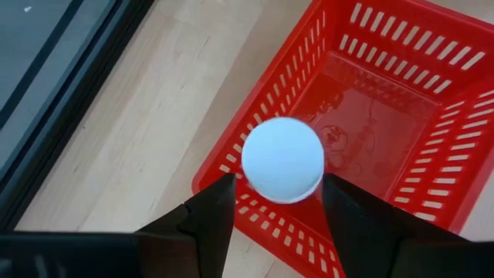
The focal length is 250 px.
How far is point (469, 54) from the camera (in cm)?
13.6
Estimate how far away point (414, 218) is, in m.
0.07
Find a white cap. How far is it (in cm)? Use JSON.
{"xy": [282, 150], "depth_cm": 8.8}
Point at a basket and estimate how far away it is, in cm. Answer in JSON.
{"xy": [378, 73], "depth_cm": 18.0}
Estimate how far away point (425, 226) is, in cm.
6.1
